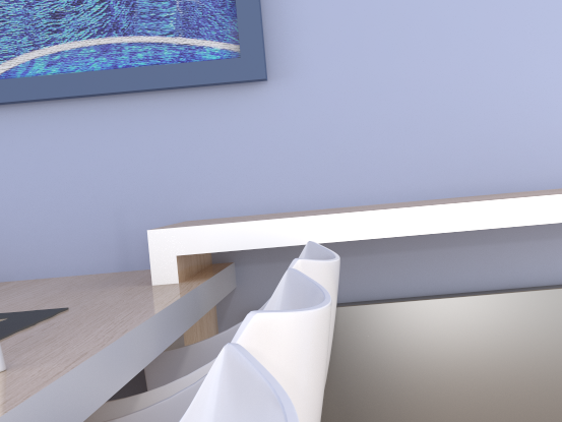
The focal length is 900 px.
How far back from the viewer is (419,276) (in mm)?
2406

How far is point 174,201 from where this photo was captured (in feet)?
8.06

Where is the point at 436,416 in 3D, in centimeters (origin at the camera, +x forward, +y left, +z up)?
(234, -41, -54)

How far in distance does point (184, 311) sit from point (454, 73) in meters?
1.08

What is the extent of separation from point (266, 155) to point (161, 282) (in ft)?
1.89

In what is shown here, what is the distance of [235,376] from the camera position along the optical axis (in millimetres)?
663

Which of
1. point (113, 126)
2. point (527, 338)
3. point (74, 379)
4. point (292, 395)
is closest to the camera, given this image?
point (292, 395)

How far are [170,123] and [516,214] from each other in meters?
0.99

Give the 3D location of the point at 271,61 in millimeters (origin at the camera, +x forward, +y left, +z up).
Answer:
(2422, 24, 401)

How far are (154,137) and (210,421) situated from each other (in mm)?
1825

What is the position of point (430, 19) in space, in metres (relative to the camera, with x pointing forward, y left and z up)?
(2.38, -0.40, 0.51)

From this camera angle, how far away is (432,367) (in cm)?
233

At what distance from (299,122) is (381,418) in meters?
0.81

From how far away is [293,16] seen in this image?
241cm

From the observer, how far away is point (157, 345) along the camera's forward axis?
1.48m

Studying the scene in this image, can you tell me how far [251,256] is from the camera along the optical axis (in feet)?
8.01

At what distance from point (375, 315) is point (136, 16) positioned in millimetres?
998

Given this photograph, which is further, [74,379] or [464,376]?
[464,376]

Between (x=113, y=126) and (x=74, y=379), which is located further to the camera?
(x=113, y=126)

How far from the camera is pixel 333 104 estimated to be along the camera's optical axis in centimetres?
241

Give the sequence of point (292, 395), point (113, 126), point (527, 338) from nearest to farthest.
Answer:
point (292, 395)
point (527, 338)
point (113, 126)

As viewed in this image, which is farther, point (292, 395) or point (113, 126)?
point (113, 126)

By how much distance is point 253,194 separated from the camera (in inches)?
96.0
